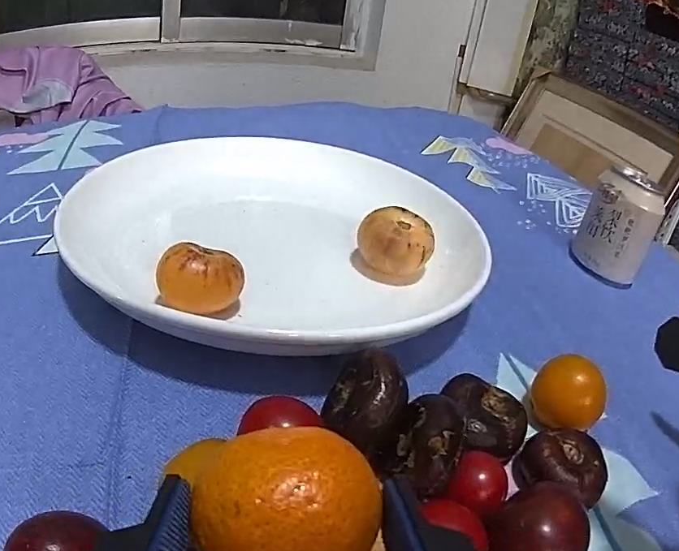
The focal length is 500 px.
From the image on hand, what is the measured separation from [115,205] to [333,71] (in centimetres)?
124.5

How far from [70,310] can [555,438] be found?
0.25 m

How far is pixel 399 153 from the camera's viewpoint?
0.53 metres

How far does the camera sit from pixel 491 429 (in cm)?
19.2

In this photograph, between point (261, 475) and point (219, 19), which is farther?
point (219, 19)

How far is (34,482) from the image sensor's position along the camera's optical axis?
150 mm

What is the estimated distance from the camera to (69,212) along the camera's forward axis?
0.26 meters

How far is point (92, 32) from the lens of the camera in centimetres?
119.9

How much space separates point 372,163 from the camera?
393mm

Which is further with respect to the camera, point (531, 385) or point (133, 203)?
point (133, 203)

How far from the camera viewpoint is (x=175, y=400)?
0.20m

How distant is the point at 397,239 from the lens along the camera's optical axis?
28.0 centimetres

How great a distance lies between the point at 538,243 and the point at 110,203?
1.122ft

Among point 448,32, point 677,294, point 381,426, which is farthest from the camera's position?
point 448,32

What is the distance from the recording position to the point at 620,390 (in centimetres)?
26.3

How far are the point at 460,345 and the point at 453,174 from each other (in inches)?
11.42

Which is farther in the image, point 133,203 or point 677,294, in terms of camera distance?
point 677,294

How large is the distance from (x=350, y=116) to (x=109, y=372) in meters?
0.49

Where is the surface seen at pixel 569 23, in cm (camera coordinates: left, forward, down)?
(-81.0, 145.5, -90.6)

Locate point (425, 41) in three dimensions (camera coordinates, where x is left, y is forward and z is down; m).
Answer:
(-0.279, 1.435, -0.740)

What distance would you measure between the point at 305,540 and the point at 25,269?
0.839 feet

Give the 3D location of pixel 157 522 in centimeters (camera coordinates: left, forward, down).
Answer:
(3.5, 8.3, 4.7)

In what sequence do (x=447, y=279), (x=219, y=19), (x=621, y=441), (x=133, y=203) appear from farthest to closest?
(x=219, y=19) > (x=133, y=203) > (x=447, y=279) > (x=621, y=441)
